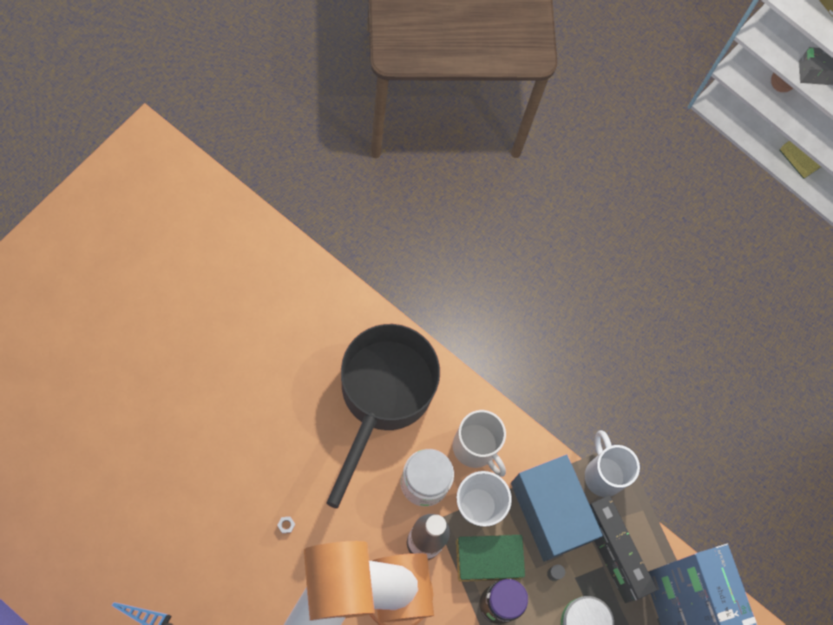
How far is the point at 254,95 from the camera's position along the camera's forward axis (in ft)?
10.49

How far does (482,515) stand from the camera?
2037 millimetres

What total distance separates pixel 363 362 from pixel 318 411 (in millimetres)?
117

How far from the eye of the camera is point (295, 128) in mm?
3178

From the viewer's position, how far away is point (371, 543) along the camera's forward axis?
201.2cm

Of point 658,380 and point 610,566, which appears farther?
point 658,380

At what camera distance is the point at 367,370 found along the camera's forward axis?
2.10 meters

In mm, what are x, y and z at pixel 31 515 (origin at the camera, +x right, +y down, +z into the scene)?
(-646, 340, 1985)

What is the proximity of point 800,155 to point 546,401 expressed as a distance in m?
0.99

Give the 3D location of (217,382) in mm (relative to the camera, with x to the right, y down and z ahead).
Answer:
(-350, 123, 2078)

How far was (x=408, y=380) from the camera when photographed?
210.0cm

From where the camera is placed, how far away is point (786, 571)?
9.549 feet

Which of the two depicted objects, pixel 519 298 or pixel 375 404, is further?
pixel 519 298

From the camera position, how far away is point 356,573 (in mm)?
1577

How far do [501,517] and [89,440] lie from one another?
71.6 centimetres

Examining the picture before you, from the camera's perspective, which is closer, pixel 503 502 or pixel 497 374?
pixel 503 502

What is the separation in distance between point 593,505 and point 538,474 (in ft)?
0.34
